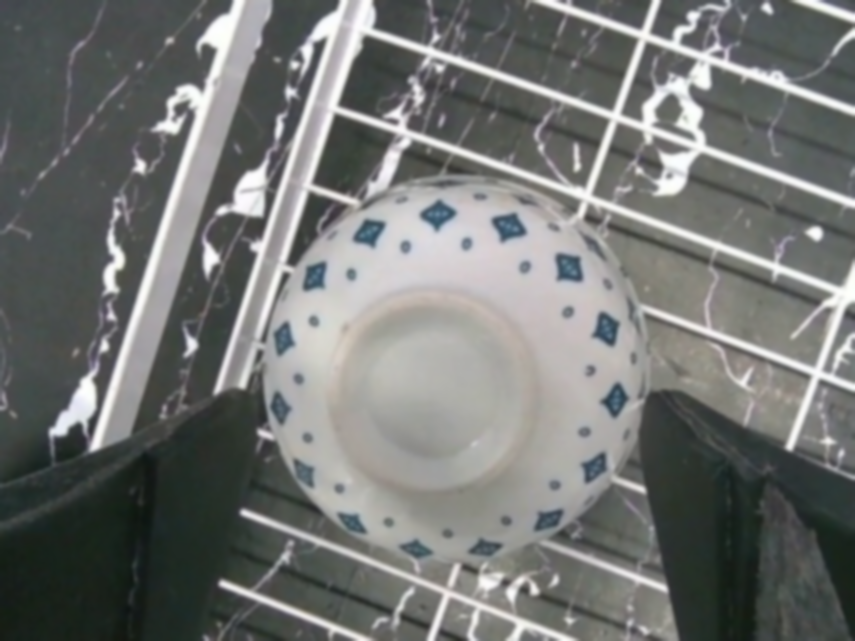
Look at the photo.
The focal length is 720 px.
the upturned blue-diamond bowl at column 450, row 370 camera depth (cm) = 16.5
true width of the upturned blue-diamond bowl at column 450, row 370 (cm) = 10.5
